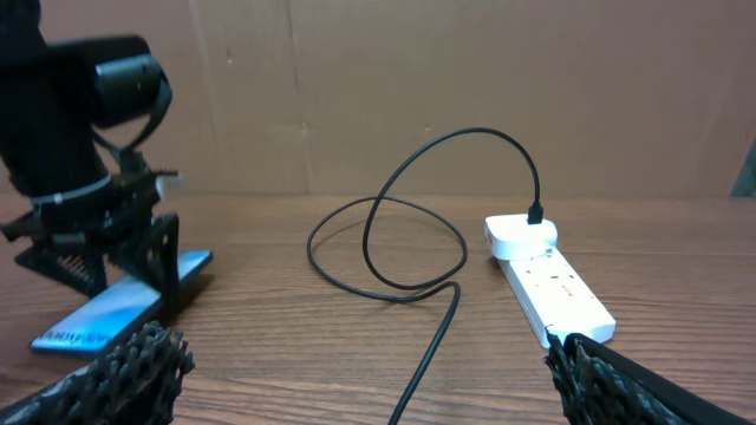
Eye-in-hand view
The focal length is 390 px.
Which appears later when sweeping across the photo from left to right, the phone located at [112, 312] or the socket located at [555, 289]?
The socket
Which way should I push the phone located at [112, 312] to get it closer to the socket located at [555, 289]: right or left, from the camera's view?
Right
